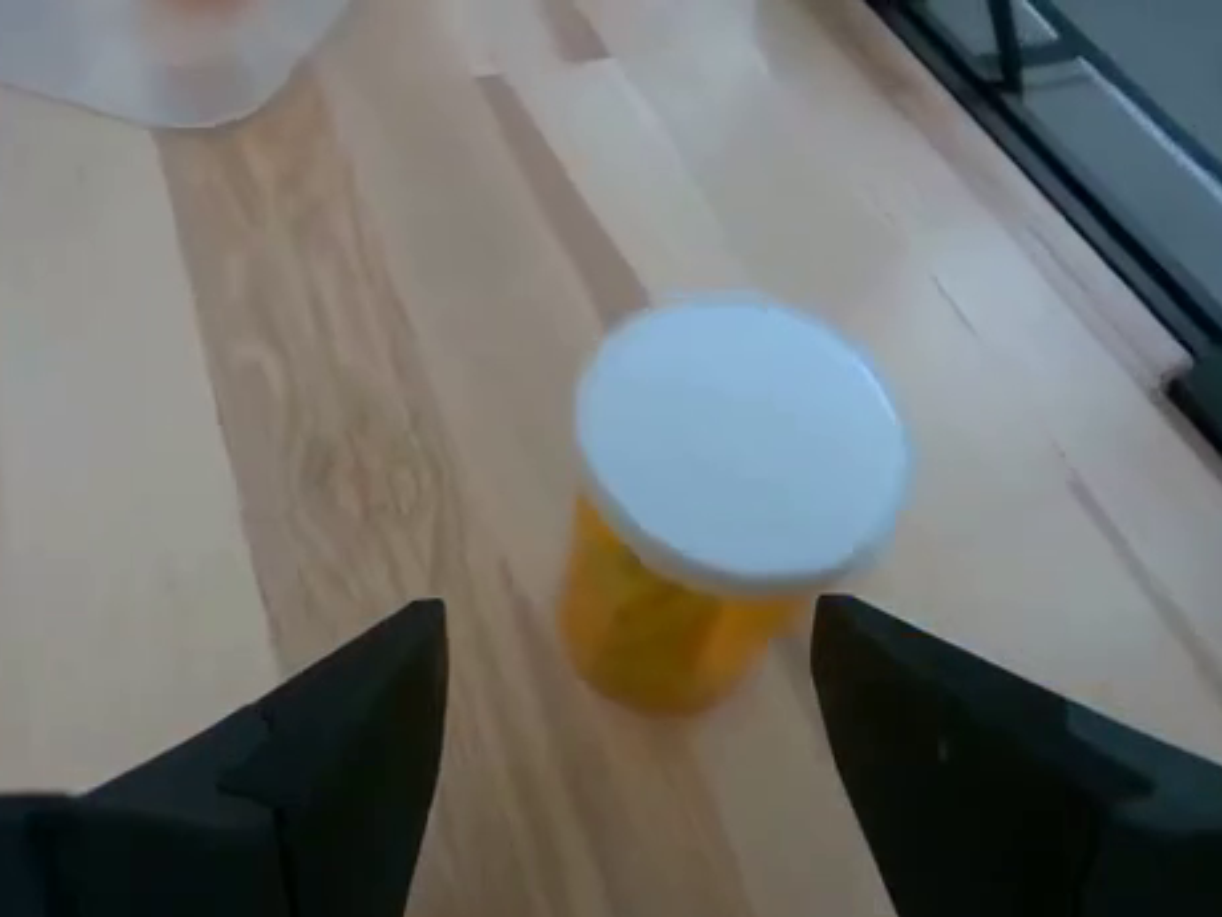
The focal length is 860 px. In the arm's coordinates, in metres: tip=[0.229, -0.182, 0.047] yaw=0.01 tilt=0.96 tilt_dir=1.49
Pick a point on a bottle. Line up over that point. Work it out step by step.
Bottle: at (737, 455)
Where the gripper would land: (575, 777)
Offset right in the picture ≈ 0.013 m
Offset up in the picture ≈ 0.025 m
Picture right, in the arm's axes = (cos(yaw), sin(yaw)) = (cos(0.01), sin(0.01)) = (1.000, 0.010)
Picture up, in the arm's axes = (-sin(yaw), cos(yaw)) = (-0.010, 1.000)
Move = offset right × picture right + offset up × picture up = 0.013 × (1.000, 0.010) + 0.025 × (-0.010, 1.000) = (0.013, 0.025) m
New position = tip + move = (0.229, -0.182) + (0.013, 0.025) = (0.242, -0.157) m
Distance to move = √(0.013² + 0.025²) = 0.028 m
Lined up to begin with (within 0.02 m)? 0.028 ≥ 0.02, so no
